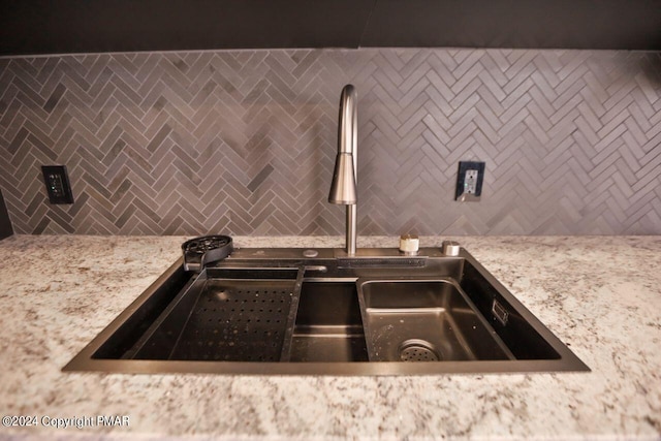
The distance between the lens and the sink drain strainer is 85.7 centimeters.
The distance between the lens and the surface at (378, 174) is 104.2 centimeters.
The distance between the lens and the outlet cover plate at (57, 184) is 106.6 centimeters.
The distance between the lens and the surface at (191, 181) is 106.1 centimeters.
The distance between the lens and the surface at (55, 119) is 102.4 centimeters.
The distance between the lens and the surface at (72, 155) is 105.1 centimeters.
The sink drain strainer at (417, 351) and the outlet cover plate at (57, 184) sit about 114.1 centimeters from each other.
